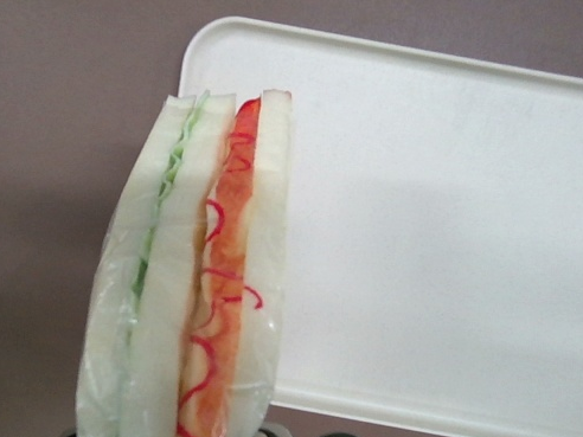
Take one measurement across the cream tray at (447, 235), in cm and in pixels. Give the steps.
Actual size: about 27.1 cm
Edge pixels: (368, 420), (435, 53)
Size in pixels = sqrt((435 - 368)^2 + (420 - 53)^2) = 373 px
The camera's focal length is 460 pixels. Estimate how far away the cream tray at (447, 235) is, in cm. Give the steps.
Distance from the camera = focal length * actual size / size in pixels = 460 * 27.1 / 373 = 33.4 cm
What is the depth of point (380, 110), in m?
0.308
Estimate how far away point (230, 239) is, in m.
0.126
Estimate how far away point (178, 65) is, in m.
0.311
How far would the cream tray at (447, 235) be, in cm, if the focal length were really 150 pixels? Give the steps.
Distance from the camera = focal length * actual size / size in pixels = 150 * 27.1 / 373 = 10.9 cm
